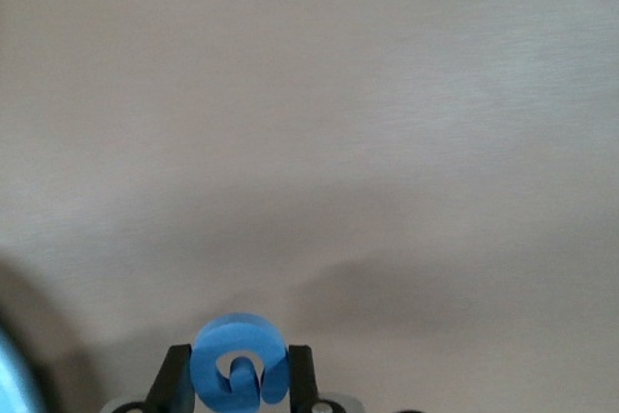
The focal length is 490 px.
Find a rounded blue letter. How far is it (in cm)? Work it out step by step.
Pixel: (238, 364)
Endpoints: (190, 366), (288, 366)
Apparent span = 288 − 190 = 98 px
Actual span ≈ 3.0 cm
Distance from the camera = focal length × actual span / apparent span = 490 × 3.0 / 98 = 15.0 cm
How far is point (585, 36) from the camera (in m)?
0.187
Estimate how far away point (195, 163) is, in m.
0.215
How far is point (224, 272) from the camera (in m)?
0.216
